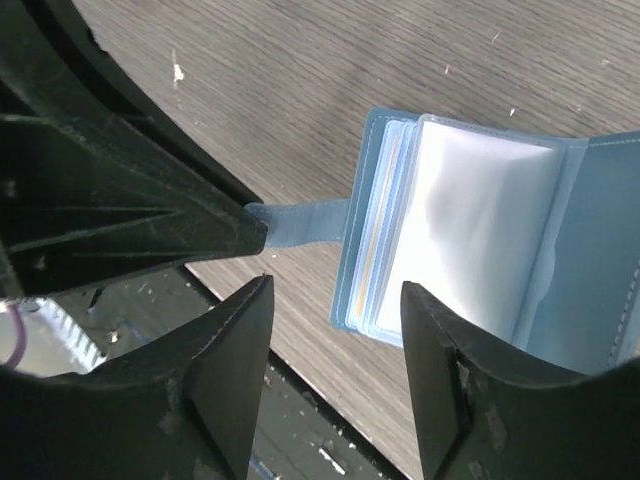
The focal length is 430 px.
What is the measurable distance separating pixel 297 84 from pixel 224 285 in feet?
0.41

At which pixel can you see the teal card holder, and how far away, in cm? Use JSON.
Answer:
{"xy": [515, 251], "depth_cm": 16.3}

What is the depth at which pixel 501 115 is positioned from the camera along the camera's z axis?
179 mm

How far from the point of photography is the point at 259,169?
0.24 m

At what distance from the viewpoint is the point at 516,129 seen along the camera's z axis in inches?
6.95

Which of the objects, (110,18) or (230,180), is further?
(110,18)

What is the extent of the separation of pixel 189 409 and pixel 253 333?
0.167ft

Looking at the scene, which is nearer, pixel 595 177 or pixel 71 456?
pixel 71 456

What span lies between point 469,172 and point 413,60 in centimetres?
6.8

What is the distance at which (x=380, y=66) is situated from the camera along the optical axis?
20.4 centimetres

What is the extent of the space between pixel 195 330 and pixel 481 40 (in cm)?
16.5

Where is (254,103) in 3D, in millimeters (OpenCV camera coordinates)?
(-36, -76, 242)

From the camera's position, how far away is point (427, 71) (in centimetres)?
19.3

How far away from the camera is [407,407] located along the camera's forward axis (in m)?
0.21

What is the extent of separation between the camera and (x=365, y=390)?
8.84 inches

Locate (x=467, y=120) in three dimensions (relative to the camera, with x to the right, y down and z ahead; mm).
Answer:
(65, -52, 186)

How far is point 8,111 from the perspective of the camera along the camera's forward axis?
104 millimetres

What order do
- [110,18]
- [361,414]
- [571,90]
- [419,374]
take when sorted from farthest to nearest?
[110,18] → [361,414] → [571,90] → [419,374]
